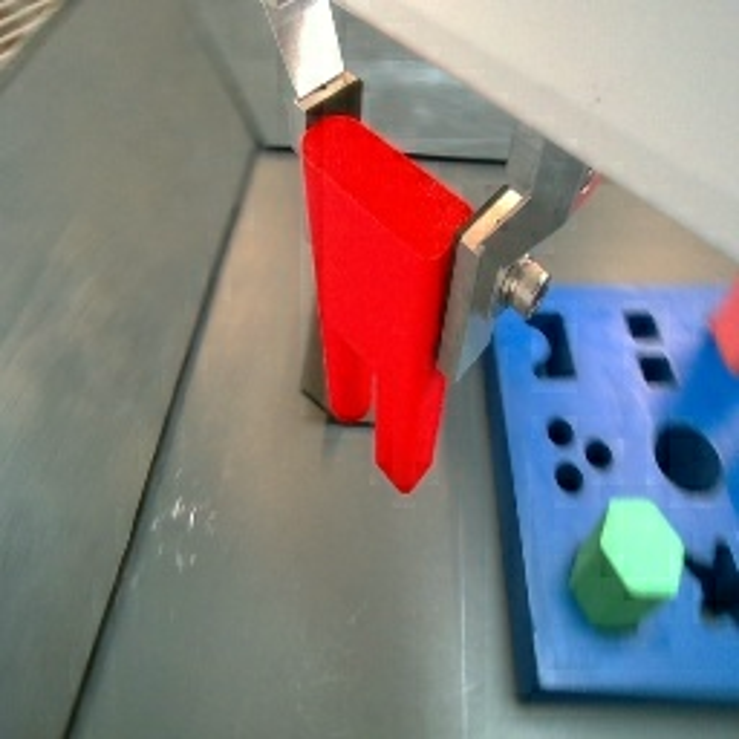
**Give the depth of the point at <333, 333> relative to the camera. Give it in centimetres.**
The depth is 16.6 centimetres.

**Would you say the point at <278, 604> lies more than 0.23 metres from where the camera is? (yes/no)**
yes

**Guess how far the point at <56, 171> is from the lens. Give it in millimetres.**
It's roughly 380 millimetres from the lens.

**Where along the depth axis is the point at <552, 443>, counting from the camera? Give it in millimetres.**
About 313 millimetres from the camera.

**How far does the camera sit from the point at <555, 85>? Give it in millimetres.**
Its depth is about 66 millimetres.

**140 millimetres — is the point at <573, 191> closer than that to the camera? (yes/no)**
yes

